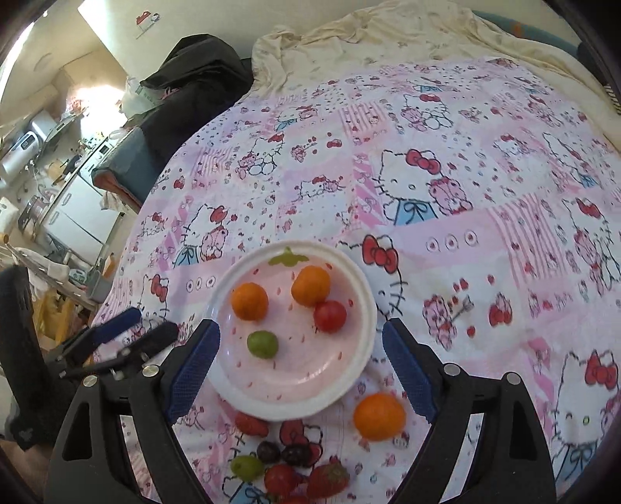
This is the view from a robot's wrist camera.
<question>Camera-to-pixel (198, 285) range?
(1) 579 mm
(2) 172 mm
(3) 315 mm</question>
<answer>3</answer>
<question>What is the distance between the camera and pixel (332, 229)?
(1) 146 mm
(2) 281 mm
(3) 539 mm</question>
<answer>2</answer>
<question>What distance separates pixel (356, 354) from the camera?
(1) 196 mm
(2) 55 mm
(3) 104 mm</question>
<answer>1</answer>
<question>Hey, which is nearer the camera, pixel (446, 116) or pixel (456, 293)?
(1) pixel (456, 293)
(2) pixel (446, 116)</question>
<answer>1</answer>
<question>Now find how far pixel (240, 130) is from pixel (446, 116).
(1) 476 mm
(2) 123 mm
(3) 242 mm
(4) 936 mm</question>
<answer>1</answer>
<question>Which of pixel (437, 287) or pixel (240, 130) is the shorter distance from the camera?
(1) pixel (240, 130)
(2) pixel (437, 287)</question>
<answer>2</answer>
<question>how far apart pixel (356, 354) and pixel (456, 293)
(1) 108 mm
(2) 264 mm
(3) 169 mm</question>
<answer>1</answer>
